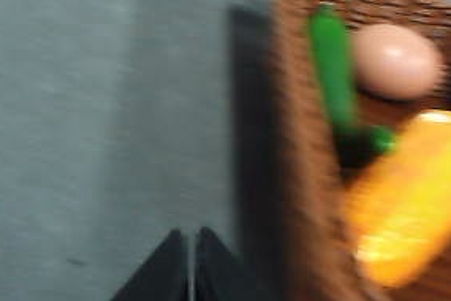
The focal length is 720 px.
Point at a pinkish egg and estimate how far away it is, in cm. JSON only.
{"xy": [399, 65], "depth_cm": 41.7}
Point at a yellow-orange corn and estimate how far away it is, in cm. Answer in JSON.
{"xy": [421, 192], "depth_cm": 28.8}
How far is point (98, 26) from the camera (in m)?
0.408
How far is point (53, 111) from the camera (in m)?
0.334
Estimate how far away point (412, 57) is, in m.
0.419
